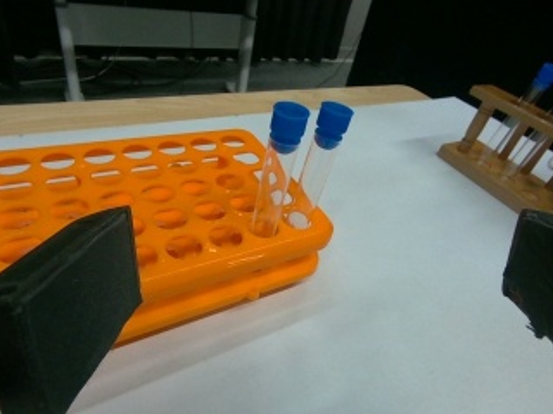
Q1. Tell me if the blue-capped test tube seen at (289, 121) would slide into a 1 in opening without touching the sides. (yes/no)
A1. Yes.

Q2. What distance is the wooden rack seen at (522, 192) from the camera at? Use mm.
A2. Around 375 mm.

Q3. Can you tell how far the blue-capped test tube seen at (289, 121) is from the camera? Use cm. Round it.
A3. Around 16 cm.

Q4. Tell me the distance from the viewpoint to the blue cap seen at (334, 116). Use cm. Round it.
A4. Around 18 cm.

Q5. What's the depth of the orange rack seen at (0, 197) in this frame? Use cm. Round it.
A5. Around 19 cm.

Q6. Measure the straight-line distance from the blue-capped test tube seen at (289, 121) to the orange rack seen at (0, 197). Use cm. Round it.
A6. Around 15 cm.

